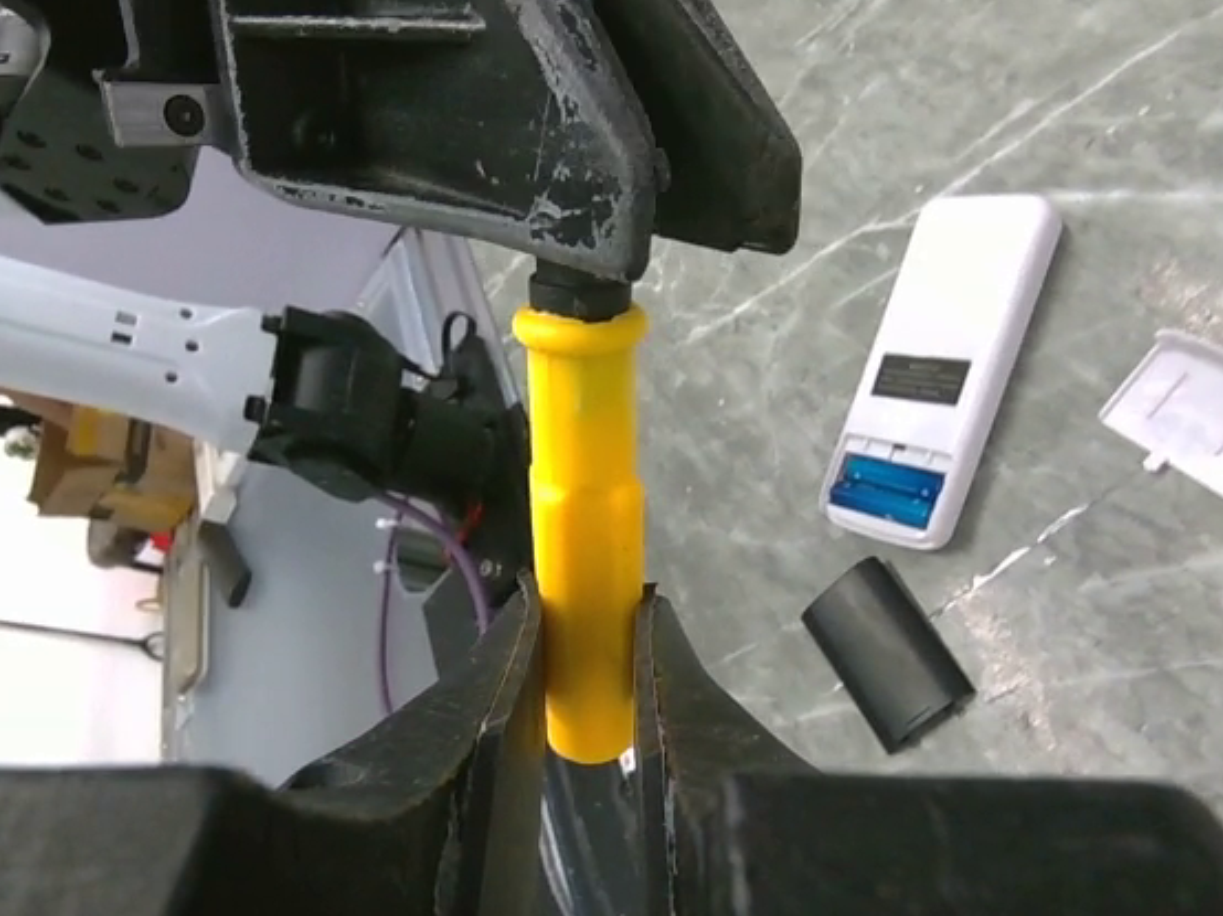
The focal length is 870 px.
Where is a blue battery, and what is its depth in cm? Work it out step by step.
Position in the image: (881, 488)
Opposite edges: (878, 518), (893, 463)
Apparent span = sqrt((893 - 878)^2 + (518 - 463)^2) = 57 px
Real span ≈ 2.1 cm
Depth = focal length * real span / apparent span = 870 * 2.1 / 57 = 32.1 cm
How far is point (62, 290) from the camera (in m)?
0.396
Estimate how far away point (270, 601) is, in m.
0.742
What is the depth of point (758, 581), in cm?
37.3
